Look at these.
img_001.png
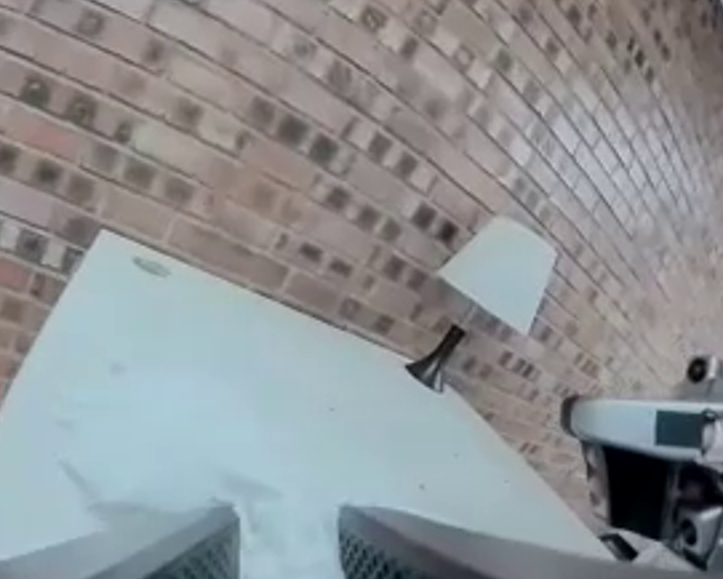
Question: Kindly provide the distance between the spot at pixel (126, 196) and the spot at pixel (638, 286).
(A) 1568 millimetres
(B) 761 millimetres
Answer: (A) 1568 millimetres

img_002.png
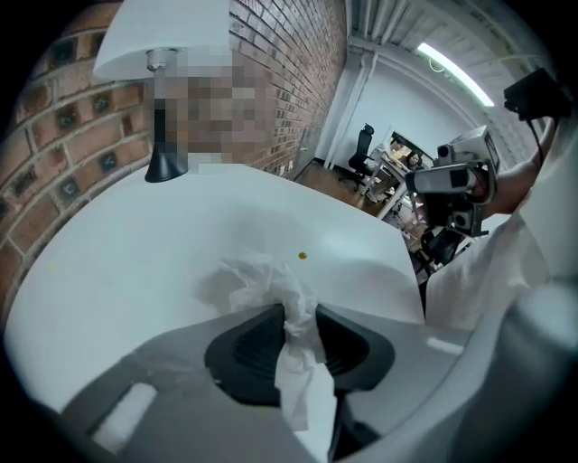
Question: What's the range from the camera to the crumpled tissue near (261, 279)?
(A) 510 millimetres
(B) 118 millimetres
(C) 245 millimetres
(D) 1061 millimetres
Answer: (B) 118 millimetres

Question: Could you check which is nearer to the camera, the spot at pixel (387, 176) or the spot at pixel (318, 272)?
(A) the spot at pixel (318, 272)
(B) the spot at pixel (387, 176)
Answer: (A) the spot at pixel (318, 272)

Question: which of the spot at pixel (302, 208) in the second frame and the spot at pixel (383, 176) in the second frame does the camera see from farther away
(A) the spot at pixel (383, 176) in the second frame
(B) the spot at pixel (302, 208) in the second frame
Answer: (A) the spot at pixel (383, 176) in the second frame

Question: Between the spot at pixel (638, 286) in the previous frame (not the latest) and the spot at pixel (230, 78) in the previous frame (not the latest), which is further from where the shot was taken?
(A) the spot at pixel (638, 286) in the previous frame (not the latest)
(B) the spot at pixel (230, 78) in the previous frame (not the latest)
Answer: (A) the spot at pixel (638, 286) in the previous frame (not the latest)

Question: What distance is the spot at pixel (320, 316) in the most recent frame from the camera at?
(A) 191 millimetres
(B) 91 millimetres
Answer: (B) 91 millimetres

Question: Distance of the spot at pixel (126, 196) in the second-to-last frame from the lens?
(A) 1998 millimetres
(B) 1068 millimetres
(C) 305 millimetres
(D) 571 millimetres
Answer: (D) 571 millimetres

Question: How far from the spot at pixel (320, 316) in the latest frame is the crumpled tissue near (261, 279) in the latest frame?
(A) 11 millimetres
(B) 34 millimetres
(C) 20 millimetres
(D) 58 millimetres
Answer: (D) 58 millimetres

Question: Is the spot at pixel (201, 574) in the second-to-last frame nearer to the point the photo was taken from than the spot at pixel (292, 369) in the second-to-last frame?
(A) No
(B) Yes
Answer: (B) Yes

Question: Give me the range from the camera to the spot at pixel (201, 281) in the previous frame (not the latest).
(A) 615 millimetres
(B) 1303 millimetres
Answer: (A) 615 millimetres

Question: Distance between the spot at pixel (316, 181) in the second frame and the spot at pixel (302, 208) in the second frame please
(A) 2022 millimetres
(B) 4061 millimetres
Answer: (A) 2022 millimetres

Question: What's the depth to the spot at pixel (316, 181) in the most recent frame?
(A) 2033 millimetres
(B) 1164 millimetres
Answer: (A) 2033 millimetres

